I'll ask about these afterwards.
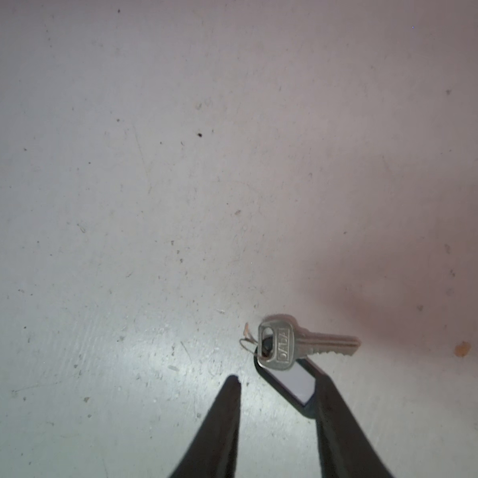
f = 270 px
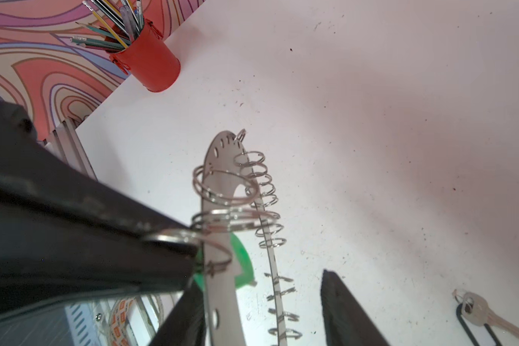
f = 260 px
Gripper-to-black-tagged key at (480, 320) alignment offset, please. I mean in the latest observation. Right 223 mm; down 179 mm
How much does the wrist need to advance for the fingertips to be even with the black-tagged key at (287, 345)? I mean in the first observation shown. Approximately 43 mm
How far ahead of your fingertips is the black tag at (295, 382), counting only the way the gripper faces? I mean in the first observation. Approximately 35 mm
